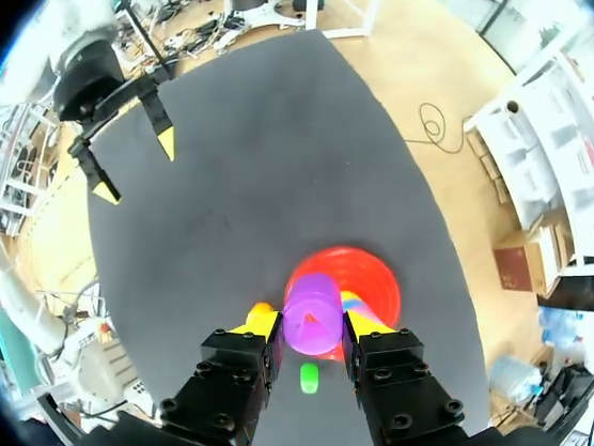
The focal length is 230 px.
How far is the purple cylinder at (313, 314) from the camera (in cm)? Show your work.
Real size ≈ 2.9 cm
Edges: (283, 314), (342, 314)
Apparent size = 342 - 283 = 59 px
Depth = focal length · real size / apparent size = 230 · 2.9 / 59 = 11.3 cm
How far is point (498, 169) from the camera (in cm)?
112.4
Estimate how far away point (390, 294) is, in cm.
31.4
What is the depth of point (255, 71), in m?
0.362
